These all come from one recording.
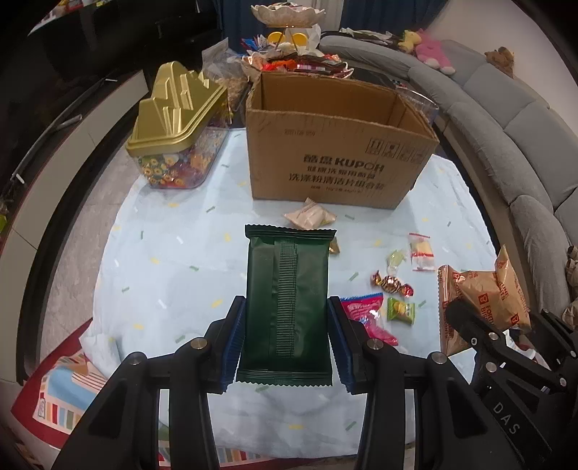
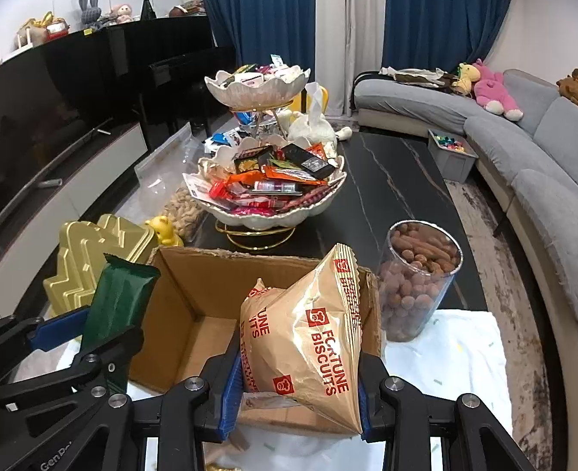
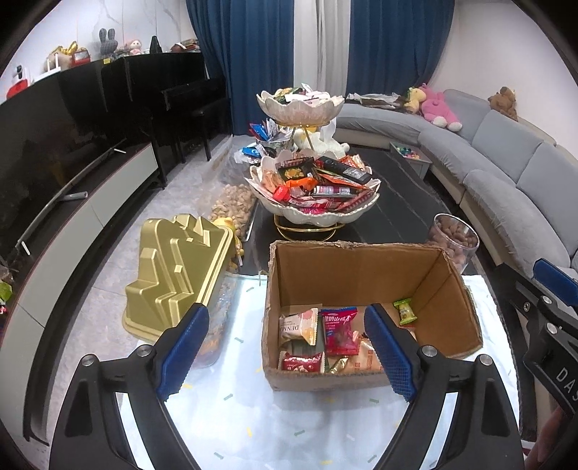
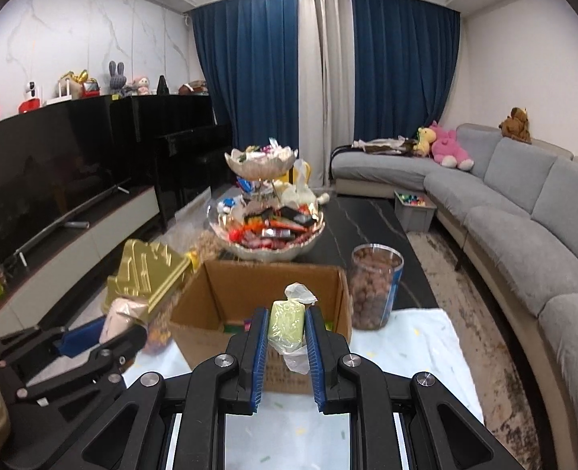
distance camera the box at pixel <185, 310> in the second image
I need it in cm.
33.6 cm.
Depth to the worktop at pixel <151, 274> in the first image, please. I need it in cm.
26.3 cm.
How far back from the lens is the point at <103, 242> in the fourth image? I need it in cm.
114.3 cm.
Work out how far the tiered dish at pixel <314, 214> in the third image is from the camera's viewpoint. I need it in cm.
38.7 cm.
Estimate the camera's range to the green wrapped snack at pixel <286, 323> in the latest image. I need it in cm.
11.7 cm.
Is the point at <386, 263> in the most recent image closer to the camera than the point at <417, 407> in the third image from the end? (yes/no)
No.
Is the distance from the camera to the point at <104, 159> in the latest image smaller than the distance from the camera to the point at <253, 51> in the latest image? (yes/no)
Yes.
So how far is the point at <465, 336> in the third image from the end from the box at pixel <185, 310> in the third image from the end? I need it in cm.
41.1 cm.
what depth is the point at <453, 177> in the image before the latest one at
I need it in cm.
105.4 cm.
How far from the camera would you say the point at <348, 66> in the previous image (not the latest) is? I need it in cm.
172.9 cm.
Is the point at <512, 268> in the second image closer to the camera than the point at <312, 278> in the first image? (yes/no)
No.
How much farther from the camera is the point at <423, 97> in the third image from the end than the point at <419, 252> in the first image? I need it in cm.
111.1 cm.
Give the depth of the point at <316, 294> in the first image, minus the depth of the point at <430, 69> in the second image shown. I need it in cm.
-170.7 cm.
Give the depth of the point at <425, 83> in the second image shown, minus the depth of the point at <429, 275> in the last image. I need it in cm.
29.6 cm.
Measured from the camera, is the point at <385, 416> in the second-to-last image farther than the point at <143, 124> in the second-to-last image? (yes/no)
No.
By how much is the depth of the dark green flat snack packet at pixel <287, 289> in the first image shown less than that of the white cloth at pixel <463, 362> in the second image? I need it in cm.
17.2 cm.
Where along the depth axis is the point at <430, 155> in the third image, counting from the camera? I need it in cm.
129.7 cm.
